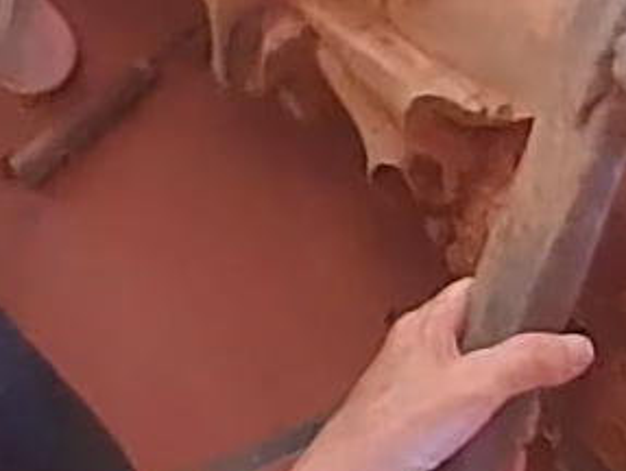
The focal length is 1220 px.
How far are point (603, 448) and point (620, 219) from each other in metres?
0.108

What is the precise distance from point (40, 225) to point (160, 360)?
4.99 inches

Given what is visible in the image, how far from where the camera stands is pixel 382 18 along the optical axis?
0.642 metres

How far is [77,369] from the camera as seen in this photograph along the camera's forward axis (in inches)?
34.00

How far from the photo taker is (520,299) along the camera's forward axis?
0.520 metres

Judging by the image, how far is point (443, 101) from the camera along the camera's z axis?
1.953 feet

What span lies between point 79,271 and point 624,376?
1.383ft

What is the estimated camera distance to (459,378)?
483mm

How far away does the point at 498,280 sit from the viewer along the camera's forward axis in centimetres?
52.9

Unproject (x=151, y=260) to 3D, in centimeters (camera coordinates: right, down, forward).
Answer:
(-11.0, 1.7, 85.8)

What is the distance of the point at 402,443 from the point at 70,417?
13.6 cm

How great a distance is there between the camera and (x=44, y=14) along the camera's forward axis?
0.800 m

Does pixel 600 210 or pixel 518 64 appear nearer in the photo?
pixel 600 210

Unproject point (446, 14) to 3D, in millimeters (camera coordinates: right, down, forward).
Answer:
(68, -113, 620)

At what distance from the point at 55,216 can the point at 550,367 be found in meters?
0.432

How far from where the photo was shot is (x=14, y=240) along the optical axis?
2.714 ft

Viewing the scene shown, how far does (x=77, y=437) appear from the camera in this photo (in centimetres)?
50.5

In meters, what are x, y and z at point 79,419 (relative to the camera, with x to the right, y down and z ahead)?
(-0.095, 0.075, 0.511)

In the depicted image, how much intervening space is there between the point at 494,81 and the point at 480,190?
5.6 cm

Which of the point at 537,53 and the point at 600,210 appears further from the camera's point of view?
the point at 537,53
